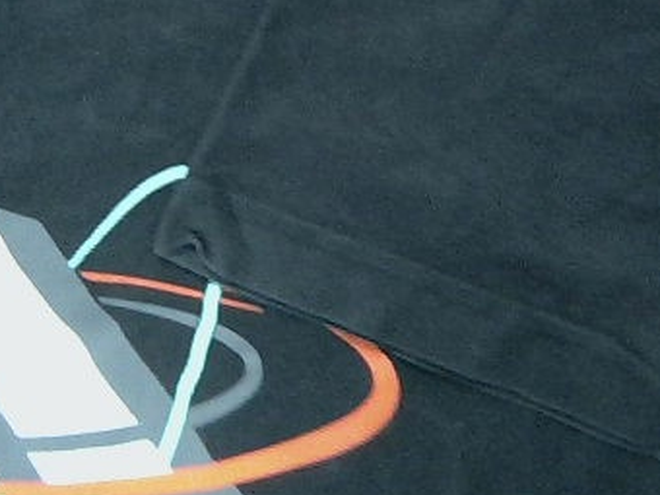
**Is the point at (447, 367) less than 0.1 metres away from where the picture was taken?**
no

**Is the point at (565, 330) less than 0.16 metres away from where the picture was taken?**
no

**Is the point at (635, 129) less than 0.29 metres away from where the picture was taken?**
yes

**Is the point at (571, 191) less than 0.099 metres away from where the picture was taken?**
no

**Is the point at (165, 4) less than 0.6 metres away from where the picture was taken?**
yes

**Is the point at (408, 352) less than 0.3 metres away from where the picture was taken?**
yes

